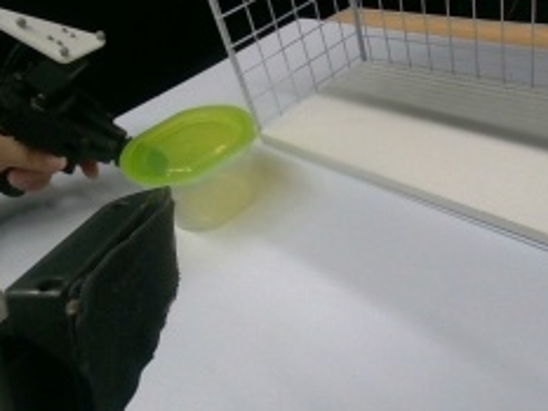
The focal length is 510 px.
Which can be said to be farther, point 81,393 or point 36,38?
point 36,38

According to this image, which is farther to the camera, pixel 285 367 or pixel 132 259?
pixel 285 367

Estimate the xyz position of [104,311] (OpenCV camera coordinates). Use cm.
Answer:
(-2.2, 1.4, 7.1)

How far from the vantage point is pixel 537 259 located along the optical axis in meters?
0.29

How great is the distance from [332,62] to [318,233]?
27.8 centimetres

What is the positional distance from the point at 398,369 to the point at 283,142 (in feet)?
0.81

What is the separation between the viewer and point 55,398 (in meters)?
0.07

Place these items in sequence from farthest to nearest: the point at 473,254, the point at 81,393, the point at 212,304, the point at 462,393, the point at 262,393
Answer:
the point at 212,304 → the point at 473,254 → the point at 262,393 → the point at 462,393 → the point at 81,393

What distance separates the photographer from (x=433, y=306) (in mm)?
285

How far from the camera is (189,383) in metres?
0.29

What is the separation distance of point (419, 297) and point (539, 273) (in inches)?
2.73

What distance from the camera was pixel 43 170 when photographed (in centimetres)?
44.6

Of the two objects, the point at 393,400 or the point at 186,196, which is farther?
the point at 186,196

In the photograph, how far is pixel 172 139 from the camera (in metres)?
0.42

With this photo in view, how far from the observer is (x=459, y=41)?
1.709 feet

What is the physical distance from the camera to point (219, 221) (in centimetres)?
40.1

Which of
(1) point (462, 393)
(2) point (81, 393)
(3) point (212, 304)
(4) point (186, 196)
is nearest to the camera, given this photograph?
(2) point (81, 393)

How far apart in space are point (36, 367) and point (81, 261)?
14 millimetres

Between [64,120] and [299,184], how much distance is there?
0.20 meters

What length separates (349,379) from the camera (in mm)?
267

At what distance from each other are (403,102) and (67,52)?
0.28m

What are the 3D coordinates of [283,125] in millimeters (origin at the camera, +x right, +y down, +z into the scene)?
(10, -74, 475)

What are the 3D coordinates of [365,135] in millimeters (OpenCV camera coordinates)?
(77, -59, 422)
